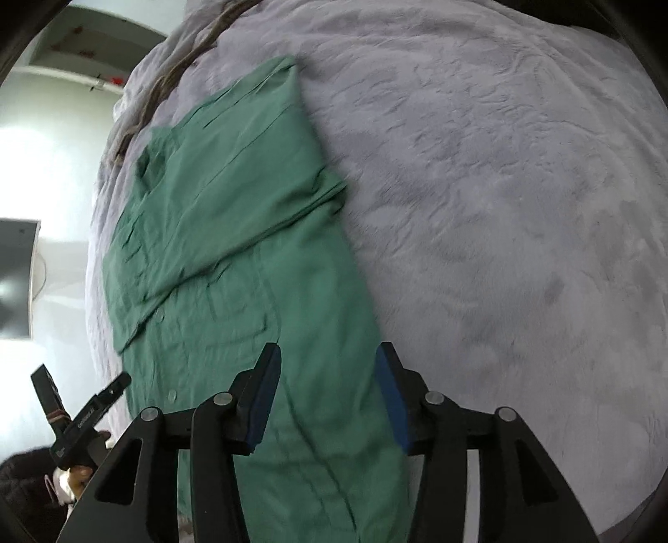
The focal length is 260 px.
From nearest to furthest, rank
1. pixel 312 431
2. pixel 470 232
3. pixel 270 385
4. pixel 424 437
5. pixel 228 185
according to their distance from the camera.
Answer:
pixel 424 437 → pixel 270 385 → pixel 470 232 → pixel 312 431 → pixel 228 185

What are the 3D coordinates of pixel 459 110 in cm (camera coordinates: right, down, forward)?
(8.3, -10.8, 11.9)

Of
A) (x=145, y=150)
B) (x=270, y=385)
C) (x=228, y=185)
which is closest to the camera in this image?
(x=270, y=385)

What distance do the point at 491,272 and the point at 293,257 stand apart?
0.120 meters

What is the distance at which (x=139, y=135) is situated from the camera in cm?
44.0

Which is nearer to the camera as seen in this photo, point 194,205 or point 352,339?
point 352,339

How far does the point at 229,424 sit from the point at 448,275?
0.120 metres

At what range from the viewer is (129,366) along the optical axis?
34.2cm

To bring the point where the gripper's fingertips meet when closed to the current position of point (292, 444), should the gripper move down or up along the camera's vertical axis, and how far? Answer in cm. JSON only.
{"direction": "down", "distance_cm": 7.7}

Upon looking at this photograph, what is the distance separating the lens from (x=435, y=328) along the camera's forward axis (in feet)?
0.416

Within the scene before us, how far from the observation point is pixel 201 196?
9.27 inches

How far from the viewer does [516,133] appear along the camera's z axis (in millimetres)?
102

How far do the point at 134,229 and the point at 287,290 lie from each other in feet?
1.142

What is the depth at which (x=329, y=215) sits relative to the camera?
0.163 m

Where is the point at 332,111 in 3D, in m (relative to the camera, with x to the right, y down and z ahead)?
(0.004, -0.130, 0.164)

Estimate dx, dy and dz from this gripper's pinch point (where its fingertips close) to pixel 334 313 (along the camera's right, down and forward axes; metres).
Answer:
(0.003, -0.019, 0.020)

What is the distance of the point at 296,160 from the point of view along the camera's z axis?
17.4 cm

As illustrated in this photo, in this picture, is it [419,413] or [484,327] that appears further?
[484,327]

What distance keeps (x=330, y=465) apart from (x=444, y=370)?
0.097 m

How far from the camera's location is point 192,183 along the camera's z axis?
0.250 meters

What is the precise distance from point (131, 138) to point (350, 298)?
77.7 centimetres

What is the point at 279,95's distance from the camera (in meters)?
0.193

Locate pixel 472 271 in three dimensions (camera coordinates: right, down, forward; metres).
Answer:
(0.075, -0.006, 0.118)

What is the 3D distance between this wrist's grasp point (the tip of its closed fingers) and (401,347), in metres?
0.040

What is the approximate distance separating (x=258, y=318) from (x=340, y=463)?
0.118m

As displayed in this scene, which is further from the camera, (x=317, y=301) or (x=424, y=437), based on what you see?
(x=317, y=301)

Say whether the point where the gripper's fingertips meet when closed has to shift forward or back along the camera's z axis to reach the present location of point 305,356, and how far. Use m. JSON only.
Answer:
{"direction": "forward", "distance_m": 0.028}
